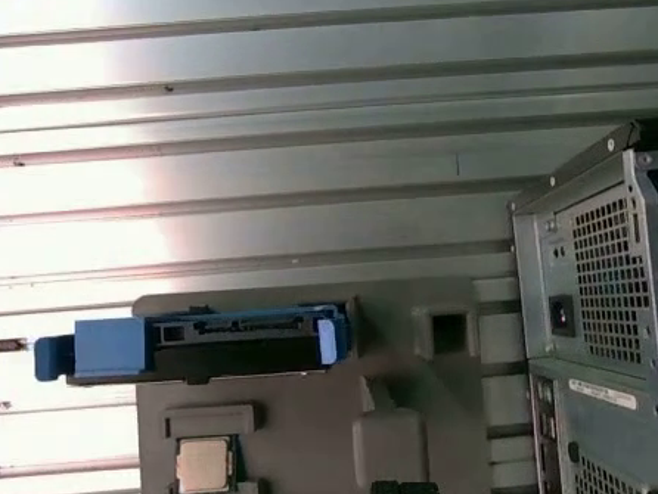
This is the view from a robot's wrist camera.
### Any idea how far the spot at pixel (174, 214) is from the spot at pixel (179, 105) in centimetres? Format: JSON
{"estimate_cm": 7.2}

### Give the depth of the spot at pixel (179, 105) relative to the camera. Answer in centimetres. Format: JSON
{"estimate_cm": 39.3}

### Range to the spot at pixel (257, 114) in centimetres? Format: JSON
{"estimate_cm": 39.0}

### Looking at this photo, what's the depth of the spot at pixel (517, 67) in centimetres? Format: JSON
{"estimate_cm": 38.6}

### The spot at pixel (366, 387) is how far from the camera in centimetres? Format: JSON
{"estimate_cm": 34.5}

